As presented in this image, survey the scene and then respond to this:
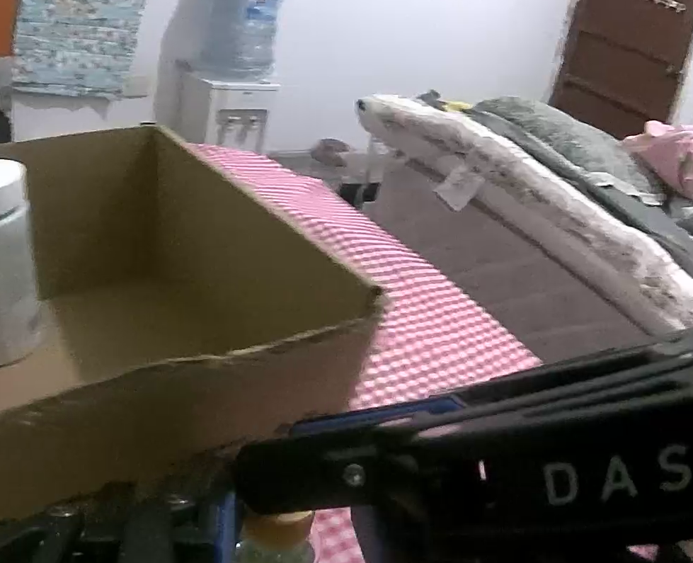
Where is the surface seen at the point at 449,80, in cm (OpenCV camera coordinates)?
(50.3, -97.9, 240.8)

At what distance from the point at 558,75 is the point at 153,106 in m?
2.308

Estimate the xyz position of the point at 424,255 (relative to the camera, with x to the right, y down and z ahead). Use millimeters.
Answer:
(118, -41, 801)

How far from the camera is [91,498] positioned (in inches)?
5.22

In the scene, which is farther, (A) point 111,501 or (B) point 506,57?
(B) point 506,57

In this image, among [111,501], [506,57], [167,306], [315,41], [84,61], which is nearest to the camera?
[111,501]

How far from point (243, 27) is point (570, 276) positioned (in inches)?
54.28

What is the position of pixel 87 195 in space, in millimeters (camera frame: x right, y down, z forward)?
(-157, -57, 297)

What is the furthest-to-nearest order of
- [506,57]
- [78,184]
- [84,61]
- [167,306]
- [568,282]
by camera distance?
[506,57] → [84,61] → [568,282] → [167,306] → [78,184]

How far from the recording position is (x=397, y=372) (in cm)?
32.6

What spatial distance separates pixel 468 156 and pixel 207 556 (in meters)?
0.664

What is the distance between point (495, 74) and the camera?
2567 millimetres

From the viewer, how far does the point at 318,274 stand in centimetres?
21.0

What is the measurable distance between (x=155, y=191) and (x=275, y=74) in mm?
1760

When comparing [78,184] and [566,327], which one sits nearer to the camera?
[78,184]

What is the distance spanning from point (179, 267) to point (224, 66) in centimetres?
151.1

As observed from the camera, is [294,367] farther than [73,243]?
No

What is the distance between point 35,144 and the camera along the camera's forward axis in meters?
0.262

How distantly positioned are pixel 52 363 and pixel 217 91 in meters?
1.508

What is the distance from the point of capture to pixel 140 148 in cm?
30.7

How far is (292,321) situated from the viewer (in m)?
0.230

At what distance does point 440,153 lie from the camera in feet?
2.388

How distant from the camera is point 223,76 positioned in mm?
1641
